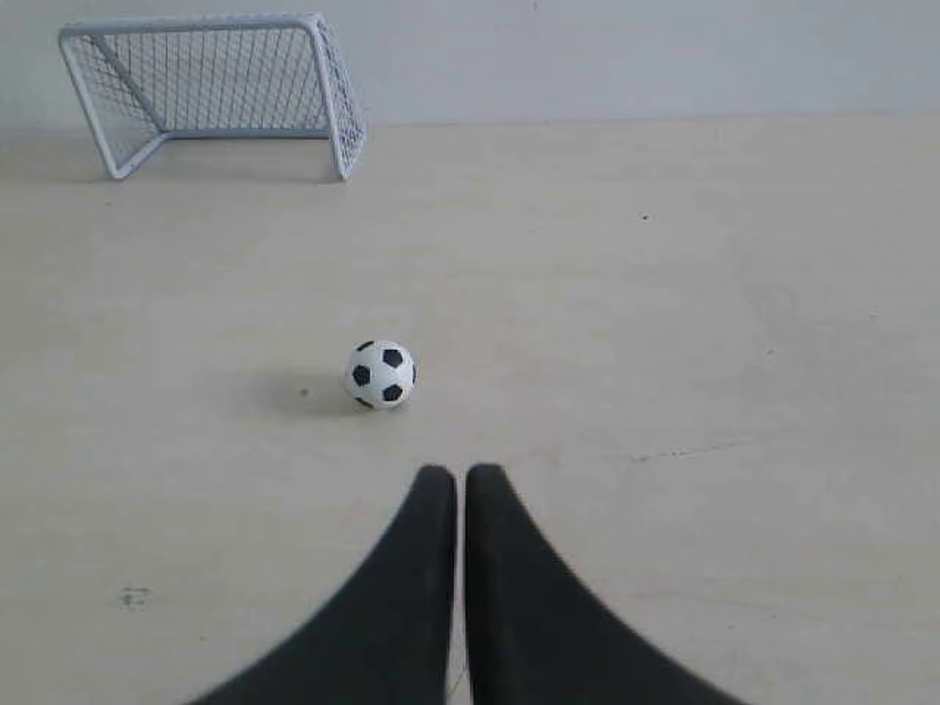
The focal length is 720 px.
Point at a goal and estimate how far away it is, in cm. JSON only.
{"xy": [215, 93], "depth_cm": 65.0}
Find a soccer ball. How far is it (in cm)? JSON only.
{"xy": [382, 373], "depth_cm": 35.4}
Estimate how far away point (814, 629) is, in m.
0.273
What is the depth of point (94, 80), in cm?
58.8
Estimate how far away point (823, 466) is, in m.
0.332
